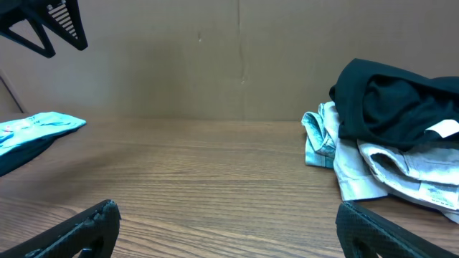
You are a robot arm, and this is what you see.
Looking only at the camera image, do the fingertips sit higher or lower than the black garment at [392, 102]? lower
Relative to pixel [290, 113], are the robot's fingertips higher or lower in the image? lower
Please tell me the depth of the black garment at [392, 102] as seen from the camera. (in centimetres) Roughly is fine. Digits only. 33
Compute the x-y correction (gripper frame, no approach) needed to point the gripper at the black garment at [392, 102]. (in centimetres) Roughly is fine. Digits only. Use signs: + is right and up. 24, -3
